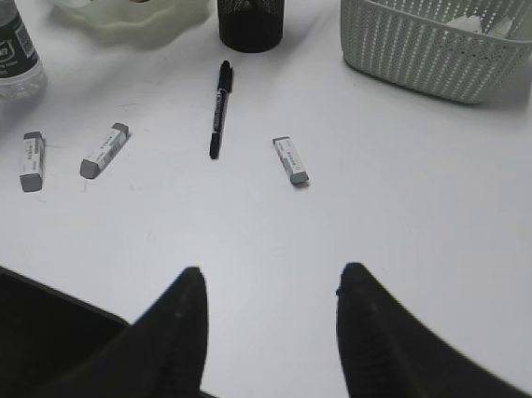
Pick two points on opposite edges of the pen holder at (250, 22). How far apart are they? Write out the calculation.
True size ≈ 6.8 cm
Edges: (219, 26), (282, 26)
Size in the image = 282 − 219 = 63 px
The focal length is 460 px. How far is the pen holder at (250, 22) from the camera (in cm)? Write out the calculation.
Distance = focal length × true size / size in the image = 460 × 6.8 / 63 = 49.7 cm
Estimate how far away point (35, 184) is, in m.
0.39
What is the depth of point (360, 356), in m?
0.10
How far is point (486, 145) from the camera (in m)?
0.45
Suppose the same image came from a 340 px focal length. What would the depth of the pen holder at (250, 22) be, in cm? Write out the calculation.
Distance = focal length × true size / size in the image = 340 × 6.8 / 63 = 36.7 cm
